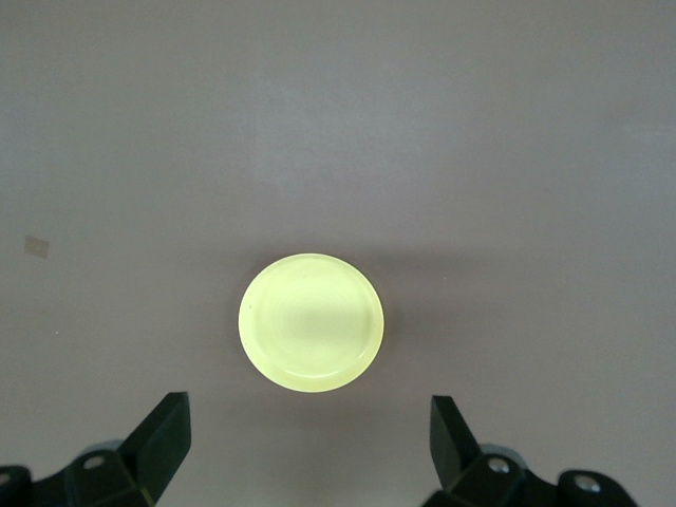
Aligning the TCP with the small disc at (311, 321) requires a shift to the left.
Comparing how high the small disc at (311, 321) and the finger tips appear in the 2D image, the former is higher.
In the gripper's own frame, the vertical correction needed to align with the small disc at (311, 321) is 0.070 metres down.
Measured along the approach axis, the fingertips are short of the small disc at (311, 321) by 0.366 metres.
